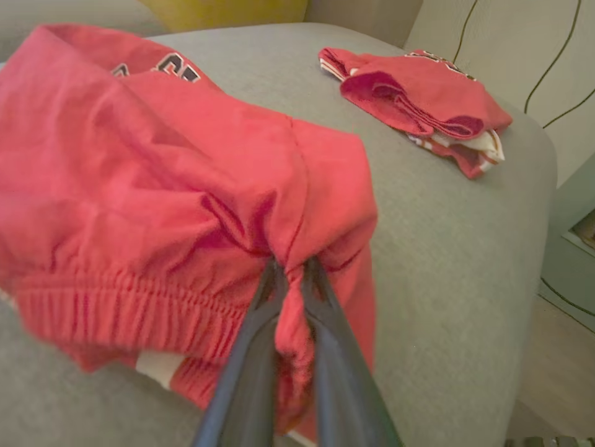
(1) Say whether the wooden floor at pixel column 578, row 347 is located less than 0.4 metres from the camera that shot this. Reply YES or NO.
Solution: NO
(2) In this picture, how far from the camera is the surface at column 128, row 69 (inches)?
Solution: 7.4
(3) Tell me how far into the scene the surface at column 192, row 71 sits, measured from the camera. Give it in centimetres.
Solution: 18.5
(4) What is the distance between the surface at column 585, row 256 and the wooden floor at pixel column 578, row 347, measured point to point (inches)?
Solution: 8.2
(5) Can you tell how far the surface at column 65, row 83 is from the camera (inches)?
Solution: 4.8
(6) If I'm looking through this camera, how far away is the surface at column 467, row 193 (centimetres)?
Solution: 26.6
